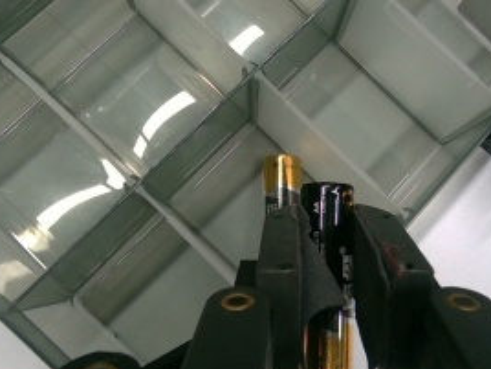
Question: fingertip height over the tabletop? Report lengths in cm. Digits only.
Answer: 4.3

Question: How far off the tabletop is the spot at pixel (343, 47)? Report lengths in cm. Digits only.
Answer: 0.0

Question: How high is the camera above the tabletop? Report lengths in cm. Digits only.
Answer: 15.4

